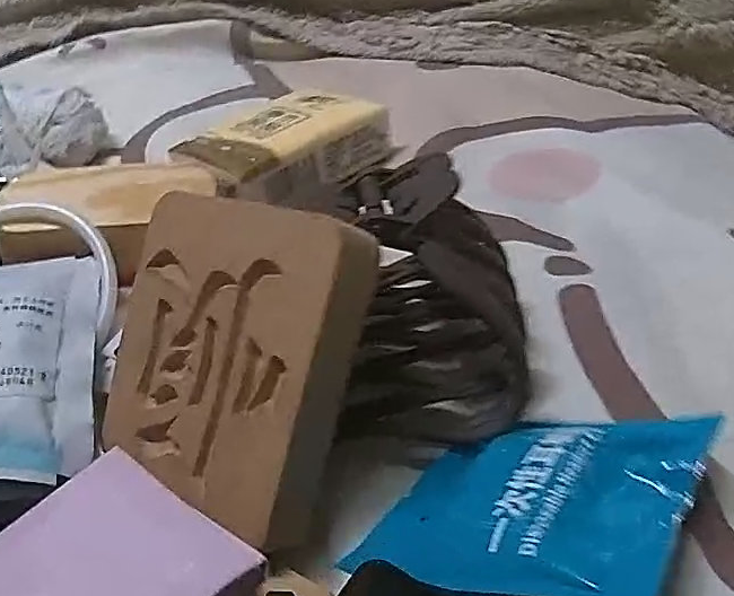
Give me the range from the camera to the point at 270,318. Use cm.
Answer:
14.5
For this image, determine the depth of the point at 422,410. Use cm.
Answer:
16.6
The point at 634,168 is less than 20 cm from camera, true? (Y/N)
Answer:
N.
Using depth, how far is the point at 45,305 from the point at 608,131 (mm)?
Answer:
236
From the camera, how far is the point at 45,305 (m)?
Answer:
0.199
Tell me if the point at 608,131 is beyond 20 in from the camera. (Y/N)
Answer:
N.
